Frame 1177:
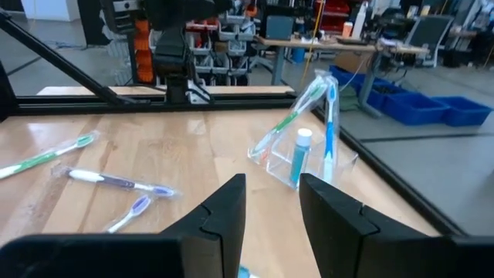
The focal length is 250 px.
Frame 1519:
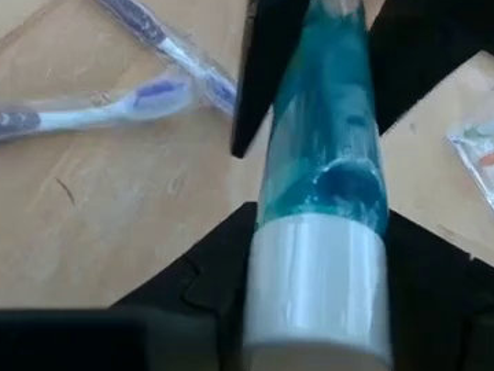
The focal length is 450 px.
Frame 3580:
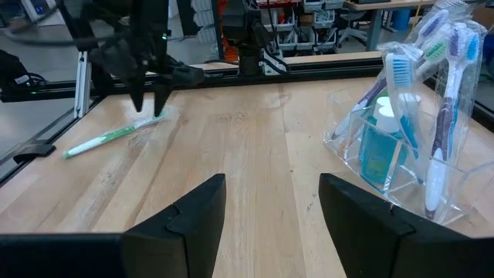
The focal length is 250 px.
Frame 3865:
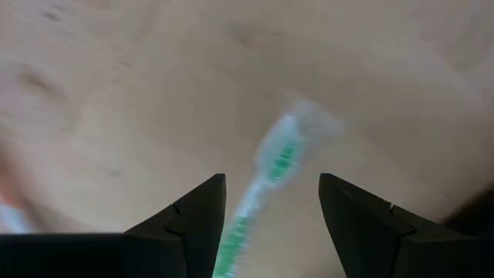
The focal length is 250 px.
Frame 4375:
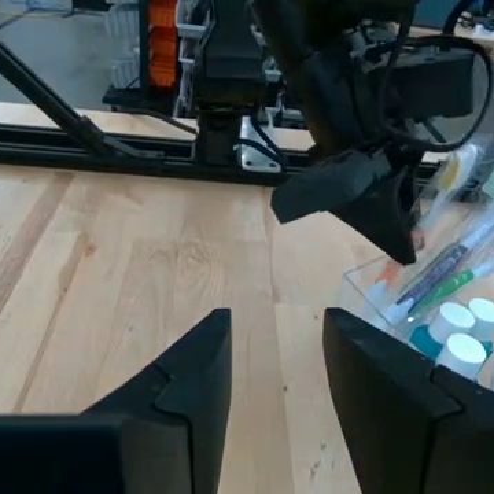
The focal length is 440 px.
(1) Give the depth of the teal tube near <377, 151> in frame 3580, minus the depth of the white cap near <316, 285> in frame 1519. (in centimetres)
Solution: 21.3 centimetres.
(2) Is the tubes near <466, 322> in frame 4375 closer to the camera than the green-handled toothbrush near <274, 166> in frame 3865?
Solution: No.
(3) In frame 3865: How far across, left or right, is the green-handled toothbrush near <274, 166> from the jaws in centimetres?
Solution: 0.5 centimetres right.
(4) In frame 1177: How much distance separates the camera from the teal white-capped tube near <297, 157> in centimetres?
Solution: About 40.2 centimetres.
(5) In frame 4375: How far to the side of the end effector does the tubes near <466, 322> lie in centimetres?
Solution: 13.8 centimetres right.
